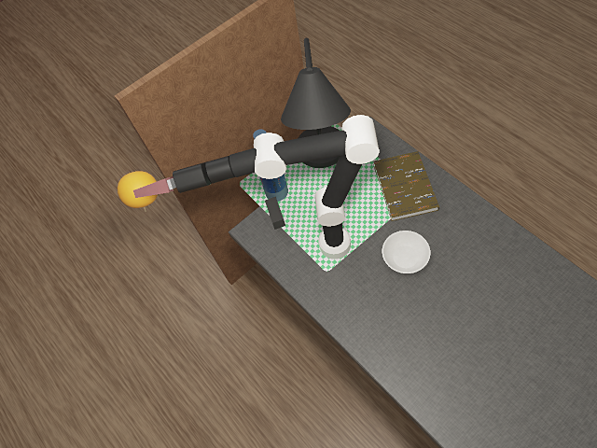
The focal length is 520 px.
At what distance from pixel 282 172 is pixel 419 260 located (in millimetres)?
428

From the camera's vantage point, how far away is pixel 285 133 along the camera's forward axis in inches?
67.88

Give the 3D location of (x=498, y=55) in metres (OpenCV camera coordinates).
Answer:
(1.007, -0.847, 2.572)

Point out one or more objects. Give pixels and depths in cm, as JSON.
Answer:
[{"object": "box", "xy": [275, 213], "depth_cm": 127.3}, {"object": "book", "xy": [405, 186], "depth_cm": 128.4}, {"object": "bowl", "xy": [406, 252], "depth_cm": 121.1}]

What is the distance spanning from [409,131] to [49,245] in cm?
170.1

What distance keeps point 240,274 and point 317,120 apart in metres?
1.237

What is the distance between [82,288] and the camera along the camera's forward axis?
7.265ft

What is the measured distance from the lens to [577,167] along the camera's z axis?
2201 millimetres

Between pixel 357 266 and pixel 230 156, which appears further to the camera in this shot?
pixel 357 266

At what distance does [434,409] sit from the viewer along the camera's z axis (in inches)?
40.88

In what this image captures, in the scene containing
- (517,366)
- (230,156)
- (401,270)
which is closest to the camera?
(230,156)

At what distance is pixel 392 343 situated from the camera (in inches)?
43.86

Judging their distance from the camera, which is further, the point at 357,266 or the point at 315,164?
the point at 315,164

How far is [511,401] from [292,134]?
1.081m

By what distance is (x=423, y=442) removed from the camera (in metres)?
1.753

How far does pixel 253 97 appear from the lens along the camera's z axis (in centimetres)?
150.4

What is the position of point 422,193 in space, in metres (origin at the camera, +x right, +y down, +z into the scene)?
(0.305, -0.075, 1.268)

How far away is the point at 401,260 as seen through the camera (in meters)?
1.202
